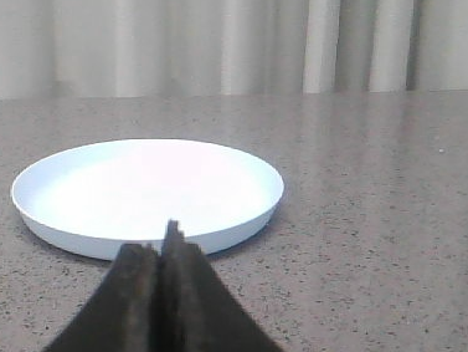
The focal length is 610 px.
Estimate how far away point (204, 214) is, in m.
0.41
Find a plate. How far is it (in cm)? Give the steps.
Location: (91, 199)
Edge pixels: (16, 206), (282, 189)
Span in the image = sqrt((282 - 16)^2 + (206 - 189)^2) = 267 px
Real span ≈ 17.4 cm
Distance = focal length * real span / span in the image = 610 * 17.4 / 267 = 39.8 cm
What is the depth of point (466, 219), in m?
0.40
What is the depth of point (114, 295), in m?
0.10
